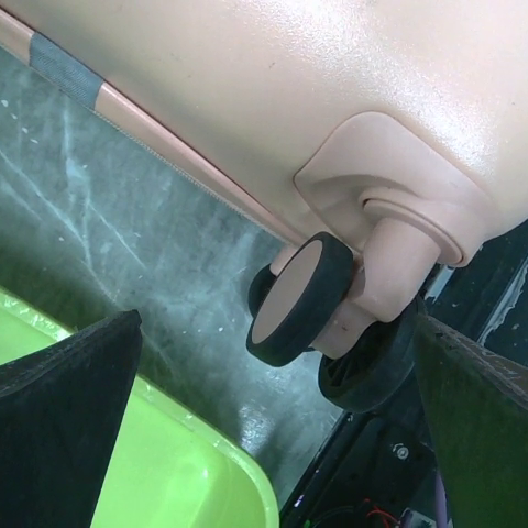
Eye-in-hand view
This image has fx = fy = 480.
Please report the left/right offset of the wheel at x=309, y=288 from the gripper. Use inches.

Maybe 0.4 inches right.

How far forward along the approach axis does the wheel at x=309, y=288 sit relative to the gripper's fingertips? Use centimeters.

1.6 centimeters forward.

